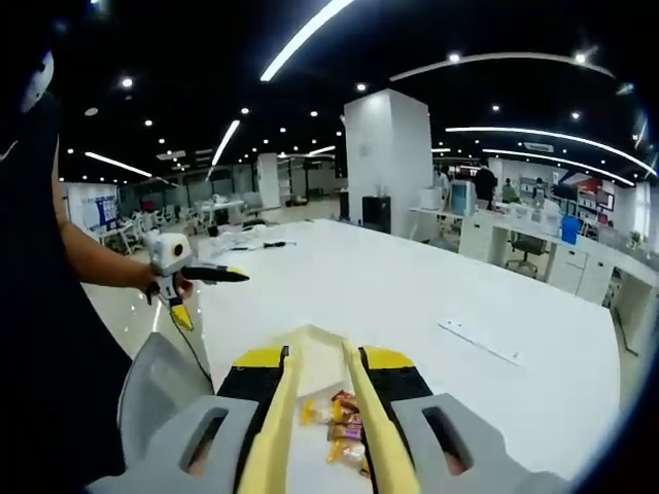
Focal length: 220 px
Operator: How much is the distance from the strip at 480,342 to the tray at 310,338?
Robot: 0.45 m.
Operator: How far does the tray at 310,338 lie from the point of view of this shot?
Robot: 0.52 m.
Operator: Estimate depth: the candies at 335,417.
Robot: 0.30 m.
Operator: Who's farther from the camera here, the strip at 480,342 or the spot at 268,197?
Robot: The spot at 268,197.
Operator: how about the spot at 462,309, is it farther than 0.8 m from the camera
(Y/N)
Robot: N.
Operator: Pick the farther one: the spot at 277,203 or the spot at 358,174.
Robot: The spot at 277,203.
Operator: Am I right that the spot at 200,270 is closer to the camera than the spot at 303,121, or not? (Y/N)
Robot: Y.
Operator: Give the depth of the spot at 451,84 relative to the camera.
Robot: 2.18 m.
